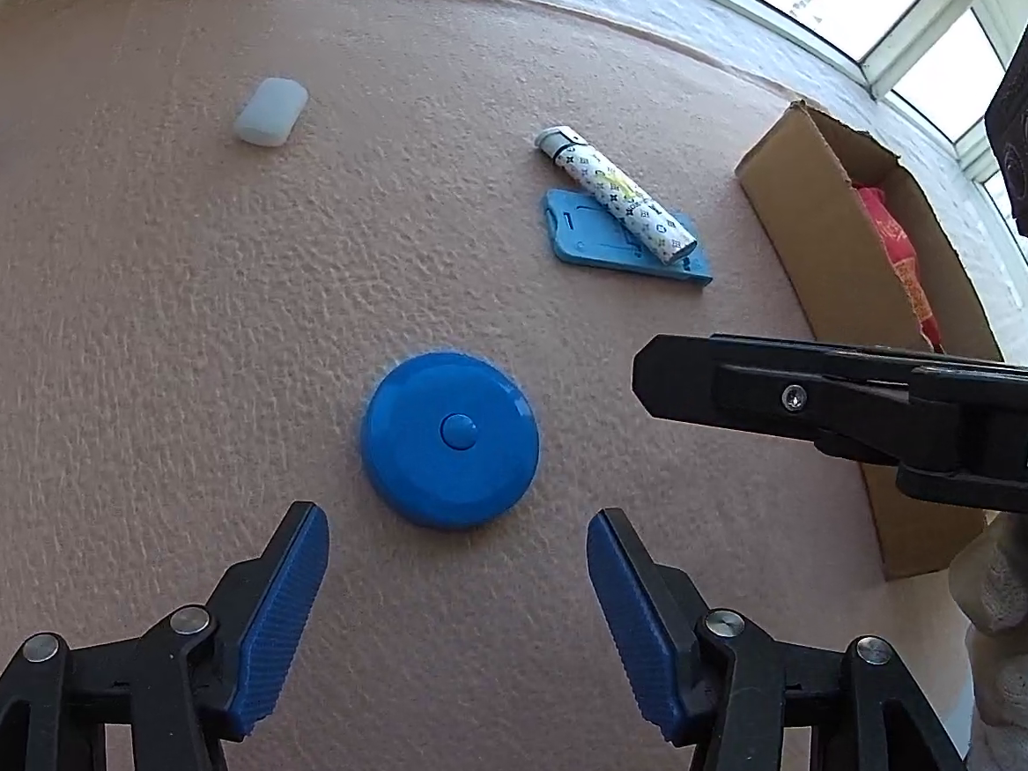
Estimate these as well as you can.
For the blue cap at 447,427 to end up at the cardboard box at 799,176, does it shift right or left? Right
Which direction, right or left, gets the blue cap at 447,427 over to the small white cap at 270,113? Left
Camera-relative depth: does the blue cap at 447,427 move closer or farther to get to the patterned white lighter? Farther
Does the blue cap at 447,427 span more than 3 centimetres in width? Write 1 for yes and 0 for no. 1
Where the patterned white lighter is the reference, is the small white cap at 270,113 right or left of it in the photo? Left
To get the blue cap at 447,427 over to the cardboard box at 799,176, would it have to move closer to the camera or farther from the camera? Farther
